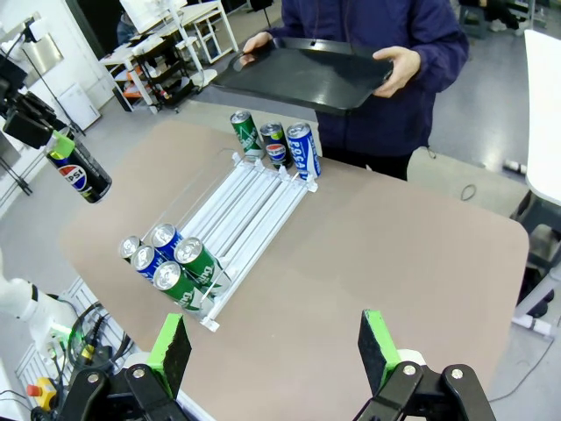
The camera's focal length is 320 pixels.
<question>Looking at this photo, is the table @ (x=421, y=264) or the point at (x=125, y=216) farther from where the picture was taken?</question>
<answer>point at (x=125, y=216)</answer>
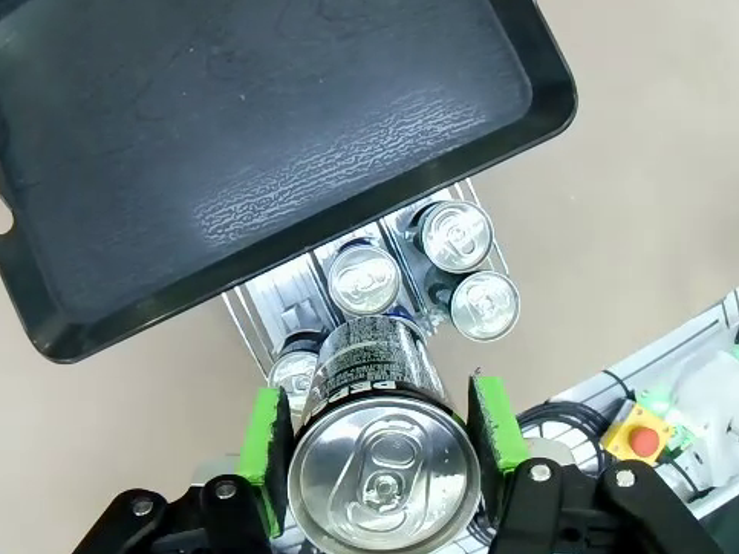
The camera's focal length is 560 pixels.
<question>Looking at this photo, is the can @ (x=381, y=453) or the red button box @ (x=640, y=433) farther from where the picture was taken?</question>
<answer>red button box</answer>
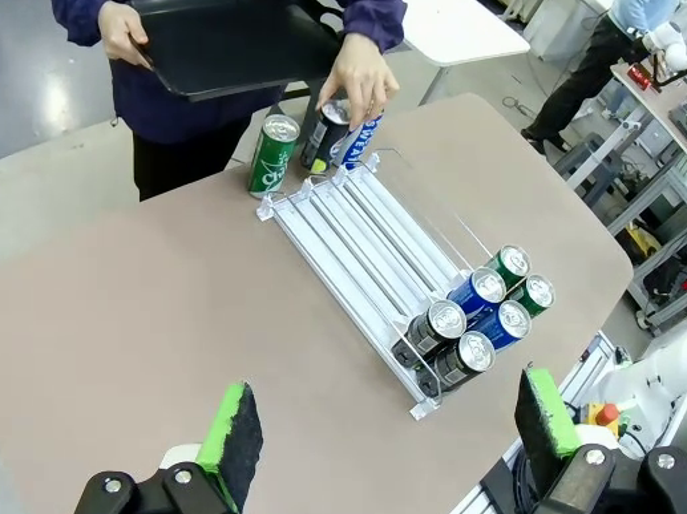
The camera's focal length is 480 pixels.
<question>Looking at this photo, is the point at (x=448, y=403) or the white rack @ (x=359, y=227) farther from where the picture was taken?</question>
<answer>white rack @ (x=359, y=227)</answer>
